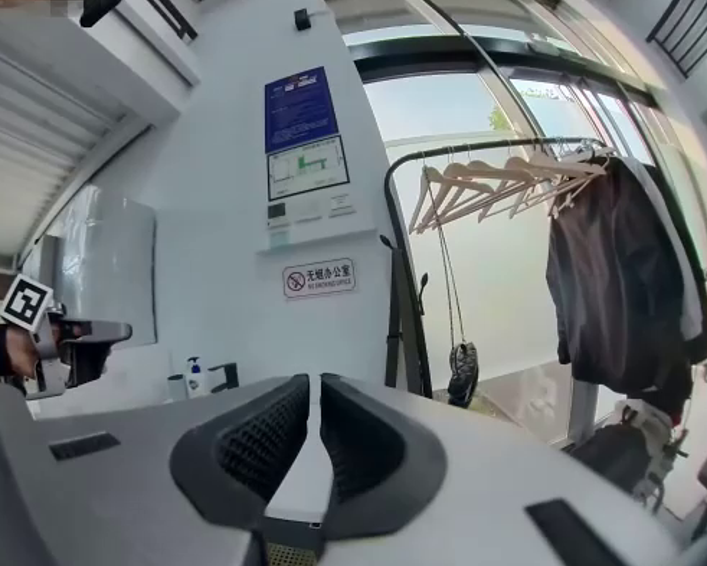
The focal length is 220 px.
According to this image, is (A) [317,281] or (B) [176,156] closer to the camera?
(A) [317,281]

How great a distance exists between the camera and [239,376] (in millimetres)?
719

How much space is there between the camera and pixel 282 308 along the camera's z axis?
725 millimetres

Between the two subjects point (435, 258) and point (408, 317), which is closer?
point (408, 317)

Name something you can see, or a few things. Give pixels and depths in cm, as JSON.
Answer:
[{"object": "blue poster", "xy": [303, 137], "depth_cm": 72.4}]

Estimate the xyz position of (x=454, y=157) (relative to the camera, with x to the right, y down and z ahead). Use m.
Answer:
(0.350, -0.410, 0.645)

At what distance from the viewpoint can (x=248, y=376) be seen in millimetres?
717

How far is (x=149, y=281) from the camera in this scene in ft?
2.465

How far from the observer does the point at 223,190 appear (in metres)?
0.779

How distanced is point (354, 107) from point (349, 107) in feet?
0.077

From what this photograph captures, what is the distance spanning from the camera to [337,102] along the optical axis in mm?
726

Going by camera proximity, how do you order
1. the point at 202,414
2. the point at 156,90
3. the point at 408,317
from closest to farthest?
1. the point at 202,414
2. the point at 408,317
3. the point at 156,90

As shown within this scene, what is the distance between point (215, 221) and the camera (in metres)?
0.774

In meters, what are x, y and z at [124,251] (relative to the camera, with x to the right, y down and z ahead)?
(-0.978, -0.121, 0.624)

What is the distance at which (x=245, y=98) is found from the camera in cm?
78.4

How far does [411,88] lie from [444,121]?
1.180 ft

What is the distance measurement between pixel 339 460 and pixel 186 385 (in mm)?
813

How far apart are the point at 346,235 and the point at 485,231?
24.42 inches
